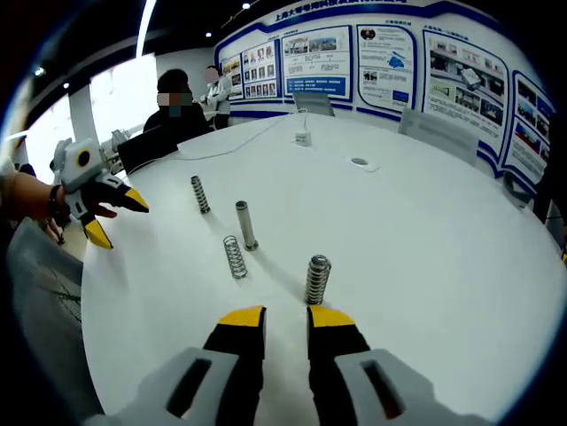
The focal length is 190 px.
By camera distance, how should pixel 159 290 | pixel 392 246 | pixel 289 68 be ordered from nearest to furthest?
pixel 159 290 < pixel 392 246 < pixel 289 68

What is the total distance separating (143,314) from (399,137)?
3.124 feet

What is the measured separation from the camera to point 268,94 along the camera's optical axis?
2.656 metres

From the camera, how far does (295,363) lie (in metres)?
0.110

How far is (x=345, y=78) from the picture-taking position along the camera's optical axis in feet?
5.413

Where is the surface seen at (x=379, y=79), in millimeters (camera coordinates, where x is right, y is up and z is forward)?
(982, 1487, 1381)

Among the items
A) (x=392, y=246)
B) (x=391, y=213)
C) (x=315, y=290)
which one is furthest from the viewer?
(x=391, y=213)

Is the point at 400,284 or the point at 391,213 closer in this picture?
the point at 400,284

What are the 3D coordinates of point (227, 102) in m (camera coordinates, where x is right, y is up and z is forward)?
(-0.824, 1.614, 2.115)

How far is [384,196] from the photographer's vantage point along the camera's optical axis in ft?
0.921

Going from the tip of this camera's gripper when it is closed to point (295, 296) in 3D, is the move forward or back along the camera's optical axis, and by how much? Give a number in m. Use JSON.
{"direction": "forward", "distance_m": 0.032}

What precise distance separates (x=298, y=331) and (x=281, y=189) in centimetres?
22.2

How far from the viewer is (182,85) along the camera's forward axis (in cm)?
78.4

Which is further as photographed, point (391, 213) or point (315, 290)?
point (391, 213)

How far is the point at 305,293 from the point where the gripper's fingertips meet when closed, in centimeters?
3.7

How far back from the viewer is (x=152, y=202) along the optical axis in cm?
29.7

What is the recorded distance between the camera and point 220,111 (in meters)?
2.066

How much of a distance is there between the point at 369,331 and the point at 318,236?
12.2 cm

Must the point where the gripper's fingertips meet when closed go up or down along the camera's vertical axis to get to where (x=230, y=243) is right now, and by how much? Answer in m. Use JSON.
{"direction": "up", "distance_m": 0.035}

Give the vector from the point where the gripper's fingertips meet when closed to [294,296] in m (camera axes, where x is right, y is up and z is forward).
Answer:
(0.003, -0.007, 0.032)

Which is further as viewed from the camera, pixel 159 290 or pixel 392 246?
pixel 392 246

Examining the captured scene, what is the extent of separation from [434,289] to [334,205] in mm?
178

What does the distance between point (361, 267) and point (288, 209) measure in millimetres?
128

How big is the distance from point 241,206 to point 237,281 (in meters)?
0.073

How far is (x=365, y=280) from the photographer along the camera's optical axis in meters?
0.166

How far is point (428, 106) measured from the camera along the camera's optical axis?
1.165 metres

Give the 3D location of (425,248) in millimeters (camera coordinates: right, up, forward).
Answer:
(176, -37, 188)
